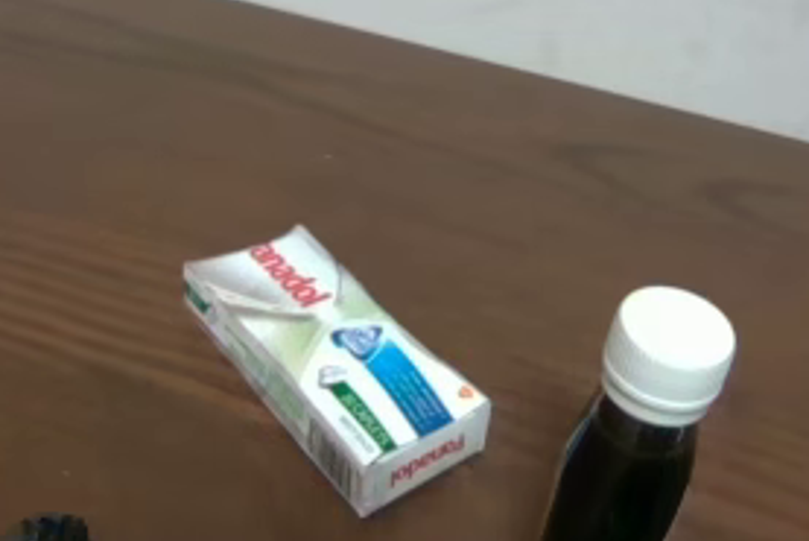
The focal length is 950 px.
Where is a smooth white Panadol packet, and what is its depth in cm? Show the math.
Position in the image: (381, 410)
Opposite edges: (272, 409), (384, 311)
Size in the image = √((384 − 272)² + (409 − 311)²) = 149 px
True size ≈ 4.9 cm
Depth = focal length × true size / size in the image = 950 × 4.9 / 149 = 31.2 cm
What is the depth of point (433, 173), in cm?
48.6
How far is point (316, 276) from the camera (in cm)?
34.5
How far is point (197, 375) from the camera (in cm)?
33.6
